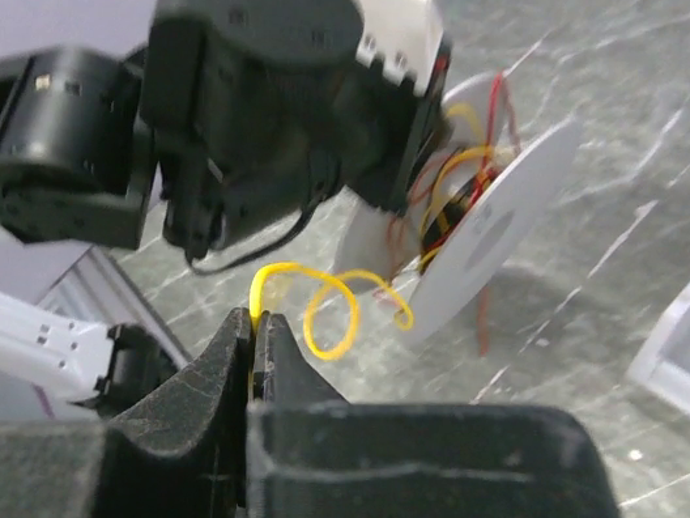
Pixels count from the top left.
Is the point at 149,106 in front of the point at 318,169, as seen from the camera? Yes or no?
Yes.
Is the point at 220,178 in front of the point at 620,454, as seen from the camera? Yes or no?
Yes.
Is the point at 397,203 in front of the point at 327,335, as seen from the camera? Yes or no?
Yes.
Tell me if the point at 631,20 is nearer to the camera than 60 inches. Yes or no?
Yes.
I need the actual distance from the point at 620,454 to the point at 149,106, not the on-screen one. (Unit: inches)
approx 17.8 inches
